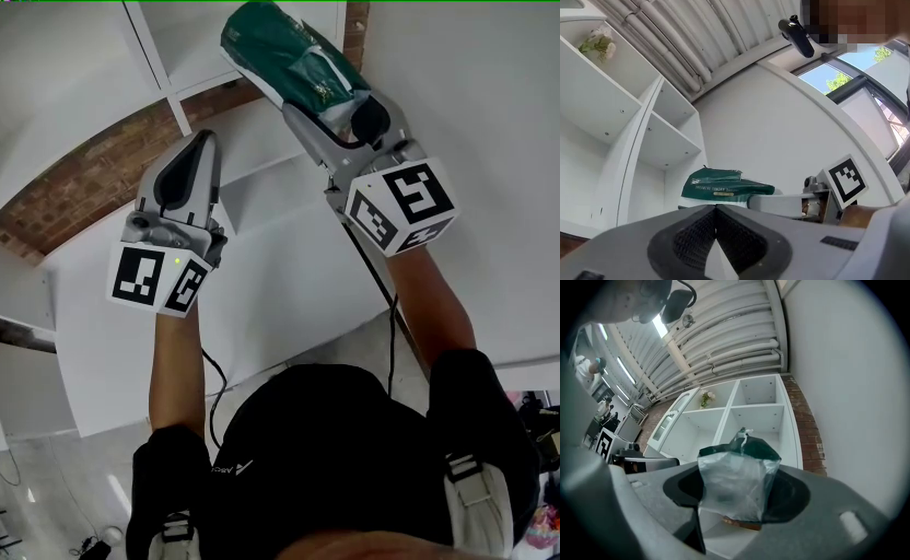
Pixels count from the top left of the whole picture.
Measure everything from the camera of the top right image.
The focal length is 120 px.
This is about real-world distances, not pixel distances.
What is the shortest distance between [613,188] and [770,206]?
0.245 meters

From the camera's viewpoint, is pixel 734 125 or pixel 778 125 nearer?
pixel 778 125

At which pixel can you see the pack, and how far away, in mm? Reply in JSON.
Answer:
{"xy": [714, 187], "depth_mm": 193}

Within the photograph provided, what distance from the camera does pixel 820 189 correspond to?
5.88 inches

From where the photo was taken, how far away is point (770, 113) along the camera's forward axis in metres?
0.945

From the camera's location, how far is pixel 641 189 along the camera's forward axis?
35.9 cm

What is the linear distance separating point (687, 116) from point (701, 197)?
633 millimetres

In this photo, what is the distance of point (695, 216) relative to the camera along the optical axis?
75mm

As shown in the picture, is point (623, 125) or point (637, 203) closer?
point (623, 125)

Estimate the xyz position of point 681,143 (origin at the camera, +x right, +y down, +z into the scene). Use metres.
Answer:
(-0.208, 0.012, 0.425)

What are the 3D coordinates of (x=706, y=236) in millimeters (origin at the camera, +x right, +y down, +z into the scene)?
(-21, 82, 79)

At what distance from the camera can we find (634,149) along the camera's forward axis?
0.190 meters

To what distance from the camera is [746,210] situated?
9.5cm

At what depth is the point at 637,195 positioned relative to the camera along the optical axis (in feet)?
1.086

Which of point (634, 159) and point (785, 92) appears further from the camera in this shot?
point (785, 92)

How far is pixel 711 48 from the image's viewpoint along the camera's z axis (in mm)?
1351

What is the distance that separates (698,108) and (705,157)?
116.2cm

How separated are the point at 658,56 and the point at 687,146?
1.144 m
